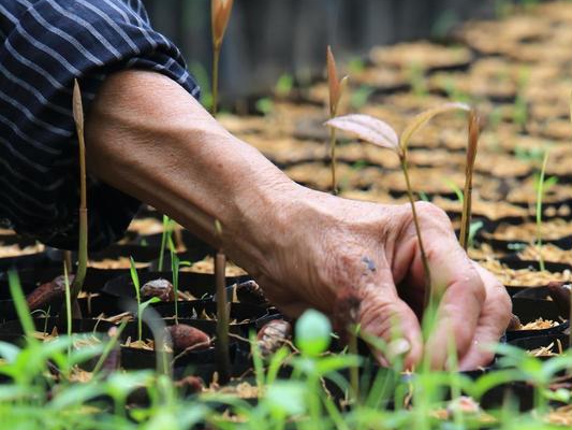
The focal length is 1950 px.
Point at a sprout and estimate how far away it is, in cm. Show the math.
Pixel: (84, 197)
Opposite edges: (75, 81), (77, 311)
Size in the image = sqrt((77 - 75)**2 + (311 - 81)**2) = 230 px
Real size ~ 11.0 cm
Distance from the camera = focal length * real size / size in the image = 1950 * 11.0 / 230 = 93.3 cm
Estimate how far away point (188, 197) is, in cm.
98.7
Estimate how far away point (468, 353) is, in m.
0.926
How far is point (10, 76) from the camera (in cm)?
100.6
